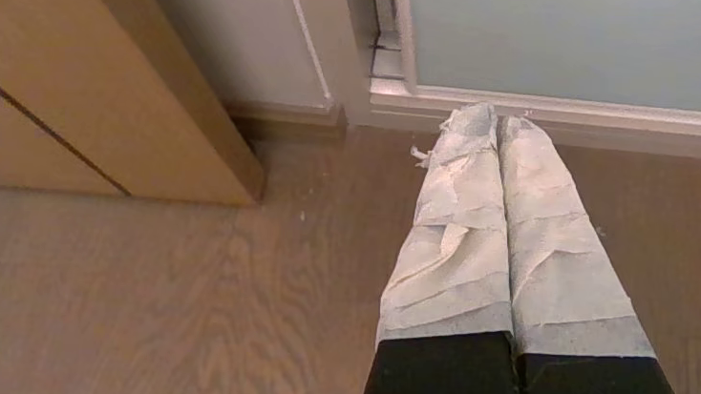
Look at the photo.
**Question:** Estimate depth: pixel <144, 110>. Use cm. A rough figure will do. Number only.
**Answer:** 57

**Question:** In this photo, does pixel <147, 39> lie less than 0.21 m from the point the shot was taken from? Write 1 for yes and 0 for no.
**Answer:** 0

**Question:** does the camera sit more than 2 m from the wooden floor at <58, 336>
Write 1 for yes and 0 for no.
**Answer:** 0

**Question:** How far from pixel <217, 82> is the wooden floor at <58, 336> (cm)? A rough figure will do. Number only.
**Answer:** 35

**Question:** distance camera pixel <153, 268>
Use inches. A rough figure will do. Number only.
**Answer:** 31

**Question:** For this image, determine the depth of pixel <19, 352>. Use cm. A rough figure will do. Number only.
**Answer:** 77

